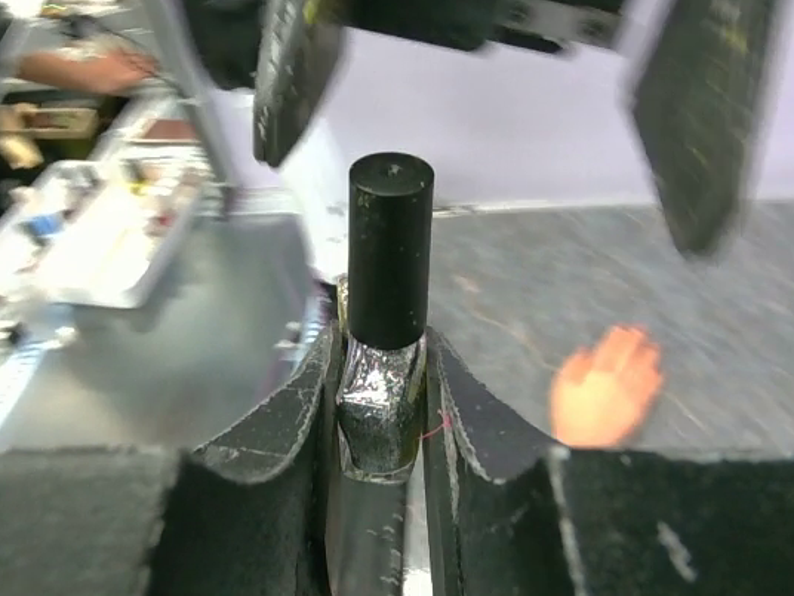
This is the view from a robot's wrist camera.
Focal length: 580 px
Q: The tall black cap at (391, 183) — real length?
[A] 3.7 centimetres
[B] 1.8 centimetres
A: A
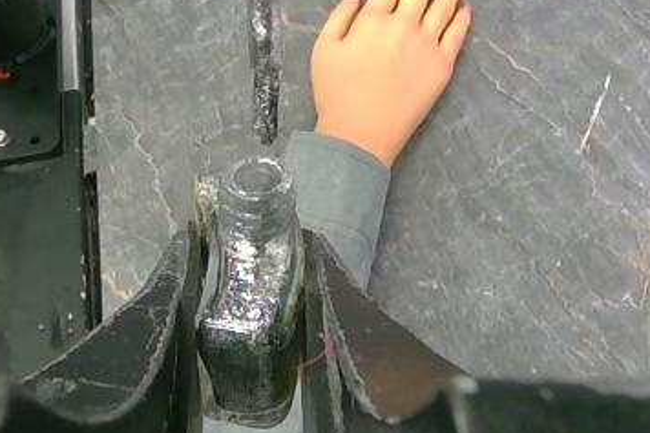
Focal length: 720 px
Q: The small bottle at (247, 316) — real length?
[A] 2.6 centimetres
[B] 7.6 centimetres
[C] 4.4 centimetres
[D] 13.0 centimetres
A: C
